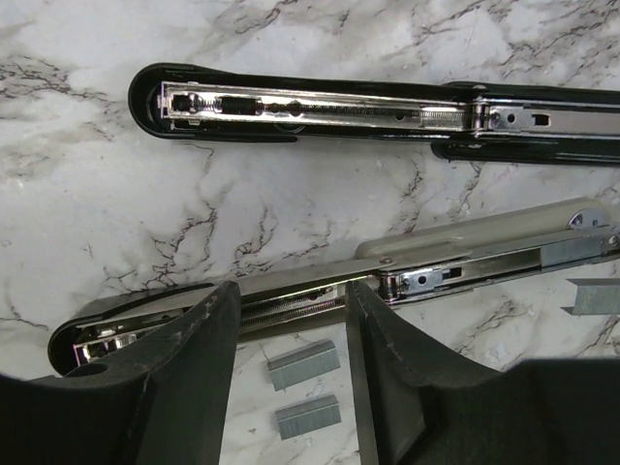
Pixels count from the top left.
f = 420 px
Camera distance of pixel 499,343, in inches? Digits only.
9.7
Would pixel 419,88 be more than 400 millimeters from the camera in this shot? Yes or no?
No.
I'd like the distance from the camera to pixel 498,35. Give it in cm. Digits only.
20.7
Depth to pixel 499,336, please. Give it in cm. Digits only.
24.5
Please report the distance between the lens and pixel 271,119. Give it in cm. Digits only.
16.4
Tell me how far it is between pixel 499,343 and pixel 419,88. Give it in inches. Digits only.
6.3
